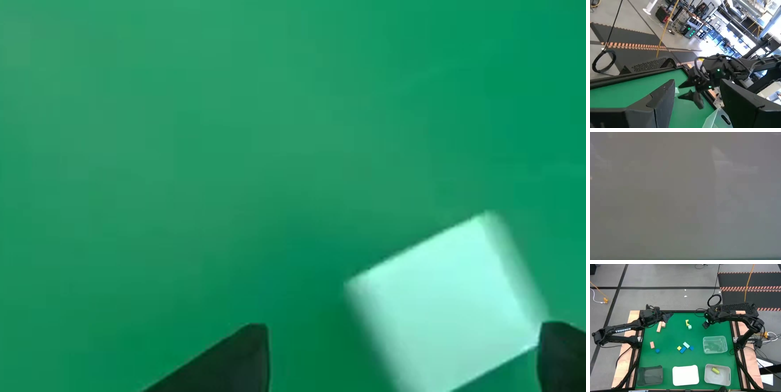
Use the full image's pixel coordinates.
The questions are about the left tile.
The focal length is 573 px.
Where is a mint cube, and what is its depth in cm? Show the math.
Position in the image: (447, 309)
Endpoints: (416, 244), (484, 373)
Apparent span = √((484 - 416)² + (373 - 244)²) = 146 px
True span ≈ 3.0 cm
Depth = focal length · true span / apparent span = 573 · 3.0 / 146 = 11.8 cm
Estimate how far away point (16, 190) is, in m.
0.138
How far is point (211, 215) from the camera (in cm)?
14.2
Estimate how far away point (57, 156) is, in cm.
14.0
